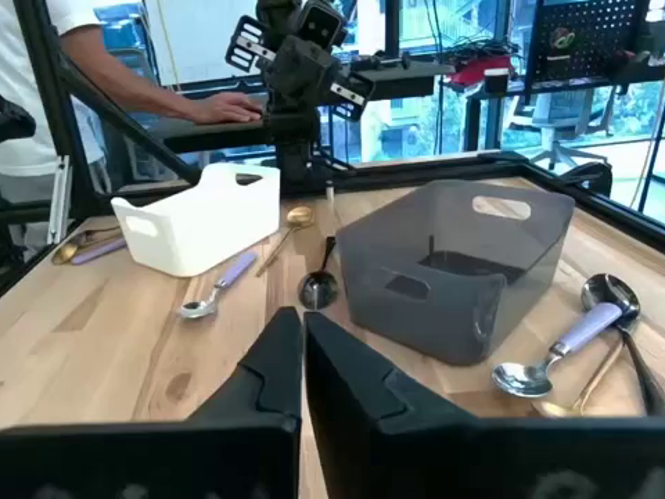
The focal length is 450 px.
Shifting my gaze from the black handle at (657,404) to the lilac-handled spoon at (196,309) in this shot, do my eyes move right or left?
Left
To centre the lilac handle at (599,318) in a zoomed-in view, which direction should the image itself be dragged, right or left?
Left
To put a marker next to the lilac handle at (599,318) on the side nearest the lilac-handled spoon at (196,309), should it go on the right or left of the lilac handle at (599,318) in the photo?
Left
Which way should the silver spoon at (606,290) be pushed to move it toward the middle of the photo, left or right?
Left
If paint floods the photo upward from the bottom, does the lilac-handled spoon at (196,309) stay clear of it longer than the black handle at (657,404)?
Yes
